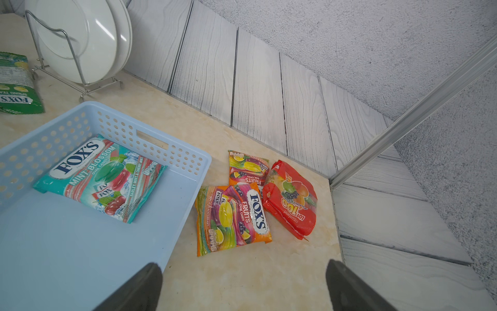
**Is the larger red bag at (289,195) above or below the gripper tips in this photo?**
Above.

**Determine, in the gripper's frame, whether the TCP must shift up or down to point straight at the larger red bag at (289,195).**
Down.

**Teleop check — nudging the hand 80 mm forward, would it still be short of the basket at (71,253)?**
Yes.

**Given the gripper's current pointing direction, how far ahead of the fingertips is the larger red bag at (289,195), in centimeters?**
28.5 cm.

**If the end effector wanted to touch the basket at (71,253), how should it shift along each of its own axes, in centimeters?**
Left by 25.2 cm / down by 12.8 cm / forward by 10.7 cm.

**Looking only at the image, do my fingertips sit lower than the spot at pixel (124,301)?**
No.

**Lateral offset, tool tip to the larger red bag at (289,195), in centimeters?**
Right by 10.3 cm.

